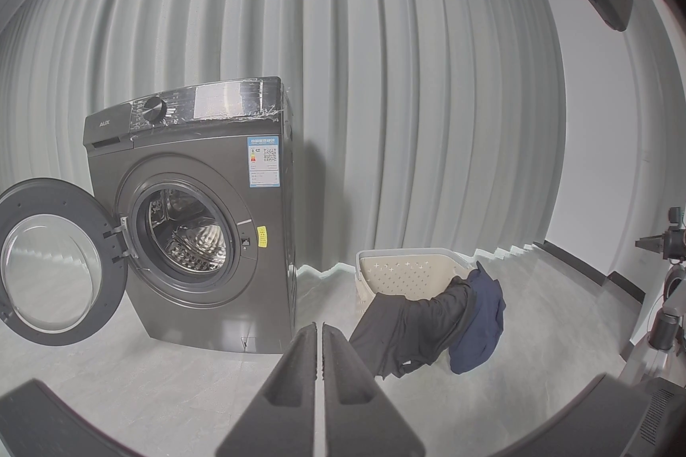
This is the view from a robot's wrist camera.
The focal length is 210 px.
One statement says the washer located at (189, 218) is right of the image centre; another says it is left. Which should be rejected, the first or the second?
the first
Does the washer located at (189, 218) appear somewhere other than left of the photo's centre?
no
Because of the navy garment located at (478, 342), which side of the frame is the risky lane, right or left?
right
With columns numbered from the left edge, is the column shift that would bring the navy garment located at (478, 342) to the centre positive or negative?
negative
